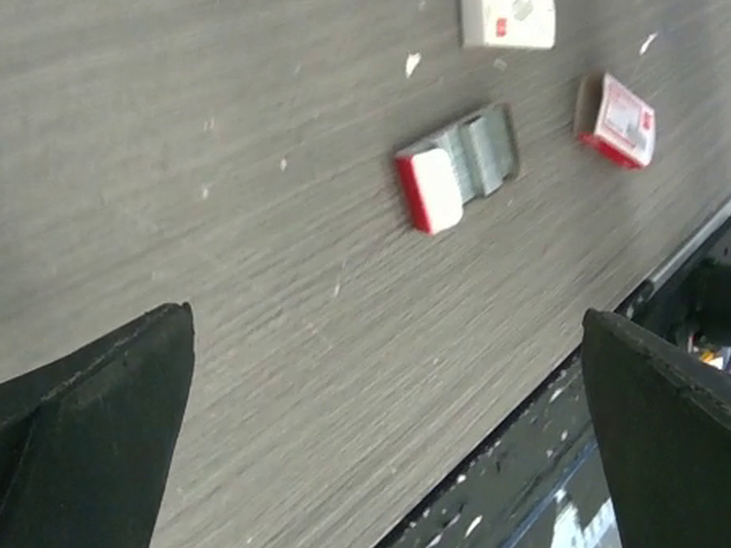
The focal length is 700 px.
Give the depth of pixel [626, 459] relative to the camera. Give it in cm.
Around 11.8 cm
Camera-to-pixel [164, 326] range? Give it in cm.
Around 13.2 cm
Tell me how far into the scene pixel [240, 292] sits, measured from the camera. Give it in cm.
Around 25.5 cm
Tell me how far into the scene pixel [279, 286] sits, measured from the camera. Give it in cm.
Around 26.7 cm
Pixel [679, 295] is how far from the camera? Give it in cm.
Around 49.4 cm
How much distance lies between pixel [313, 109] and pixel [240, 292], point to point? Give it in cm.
Around 7.6 cm
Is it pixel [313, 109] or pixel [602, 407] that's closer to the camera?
Pixel [602, 407]
